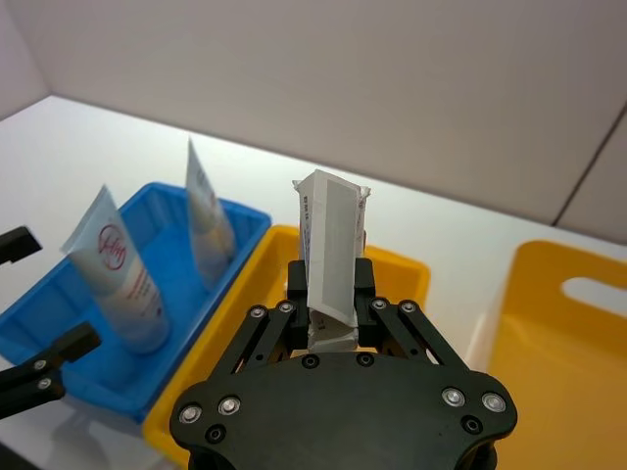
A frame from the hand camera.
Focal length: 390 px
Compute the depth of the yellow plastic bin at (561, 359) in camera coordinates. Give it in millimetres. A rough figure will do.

about 393 mm

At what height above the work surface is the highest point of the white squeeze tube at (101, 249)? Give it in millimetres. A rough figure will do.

about 173 mm

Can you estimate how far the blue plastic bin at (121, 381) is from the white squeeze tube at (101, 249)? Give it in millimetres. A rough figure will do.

about 157 mm

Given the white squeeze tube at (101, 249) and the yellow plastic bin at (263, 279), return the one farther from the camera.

the yellow plastic bin

